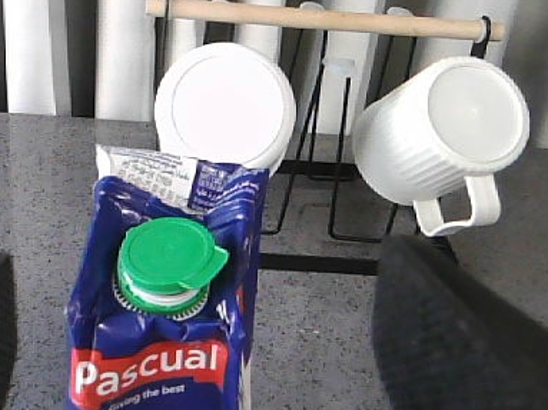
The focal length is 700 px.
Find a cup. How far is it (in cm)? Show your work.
Location: (438, 136)
Edge pixels: (384, 195), (524, 102)
Apparent size = √((524 − 384)² + (195 − 102)²) = 168 px
True size ≈ 11.0 cm
Distance = focal length × true size ÷ apparent size = 700 × 11.0 ÷ 168 = 45.8 cm
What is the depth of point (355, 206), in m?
0.572
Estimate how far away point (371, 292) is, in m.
0.490
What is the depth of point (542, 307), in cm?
50.5
